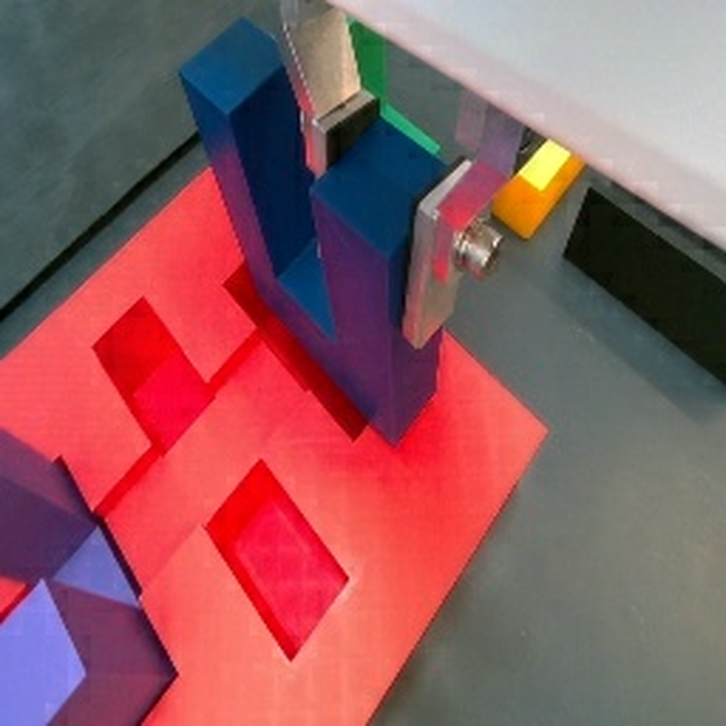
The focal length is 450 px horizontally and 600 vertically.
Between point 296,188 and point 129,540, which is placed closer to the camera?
point 296,188

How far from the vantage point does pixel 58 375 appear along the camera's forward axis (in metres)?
0.23

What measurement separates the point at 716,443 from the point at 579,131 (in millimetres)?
260

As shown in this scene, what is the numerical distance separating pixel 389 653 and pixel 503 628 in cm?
7.9

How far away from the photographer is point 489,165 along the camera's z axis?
0.344 ft

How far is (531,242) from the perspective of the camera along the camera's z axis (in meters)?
0.31

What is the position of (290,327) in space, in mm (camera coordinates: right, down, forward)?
(-33, -15, 229)

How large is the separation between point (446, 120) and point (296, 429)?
24.9cm

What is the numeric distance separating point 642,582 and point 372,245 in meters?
0.21

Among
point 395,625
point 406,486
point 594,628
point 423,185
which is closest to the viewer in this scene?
point 423,185

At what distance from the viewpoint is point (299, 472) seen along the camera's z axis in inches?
8.10

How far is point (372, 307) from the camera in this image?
142 mm

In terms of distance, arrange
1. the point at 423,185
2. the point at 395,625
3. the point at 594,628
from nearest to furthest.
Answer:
the point at 423,185 < the point at 395,625 < the point at 594,628

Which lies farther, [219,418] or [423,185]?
[219,418]

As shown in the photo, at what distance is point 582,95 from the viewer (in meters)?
0.06

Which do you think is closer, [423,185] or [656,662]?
[423,185]

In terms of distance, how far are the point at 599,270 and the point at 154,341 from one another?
283 millimetres

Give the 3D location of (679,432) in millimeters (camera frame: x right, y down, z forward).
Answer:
(187, 29, 253)

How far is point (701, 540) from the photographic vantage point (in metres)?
0.23

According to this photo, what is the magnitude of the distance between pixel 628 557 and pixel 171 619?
0.23m

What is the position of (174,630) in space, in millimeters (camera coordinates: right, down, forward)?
(-75, 83, 184)

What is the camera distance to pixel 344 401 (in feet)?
0.79

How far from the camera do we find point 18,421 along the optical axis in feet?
0.74
